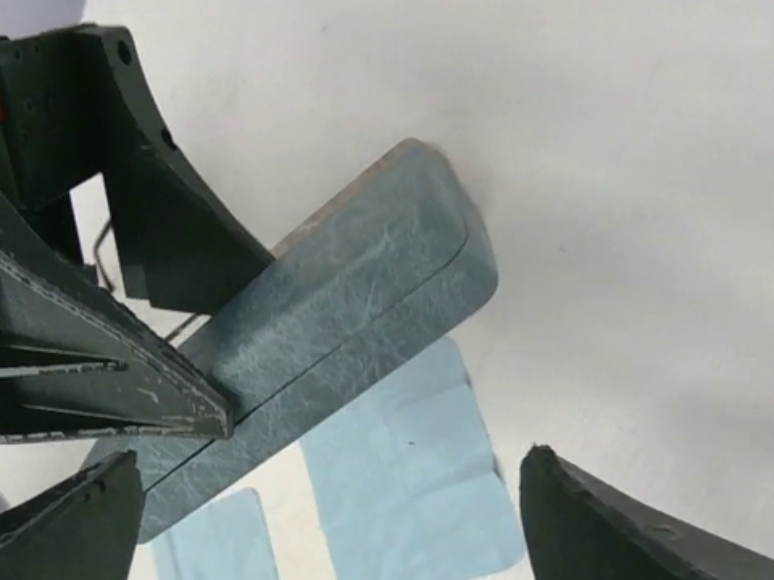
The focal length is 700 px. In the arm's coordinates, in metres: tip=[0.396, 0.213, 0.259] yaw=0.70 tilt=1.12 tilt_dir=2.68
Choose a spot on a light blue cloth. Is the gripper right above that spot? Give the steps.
Light blue cloth: pixel (411, 497)
Going straight down, the gripper lands at: (652, 450)
Offset right in the picture ≈ -0.139 m
Offset up in the picture ≈ -0.028 m
Picture right, in the arm's axes = (cos(yaw), sin(yaw)) = (cos(0.70), sin(0.70)) = (0.765, 0.644)
Picture up, in the arm's axes = (-sin(yaw), cos(yaw)) = (-0.644, 0.765)
Move = offset right * picture right + offset up * picture up = -0.139 * (0.765, 0.644) + (-0.028) * (-0.644, 0.765) = (-0.088, -0.111) m
New position = tip + move = (0.396, 0.213) + (-0.088, -0.111) = (0.308, 0.102) m
Distance to move = sqrt((-0.088)^2 + (-0.111)^2) = 0.142 m
Lined up (within 0.02 m)? 0.142 >= 0.02, so no
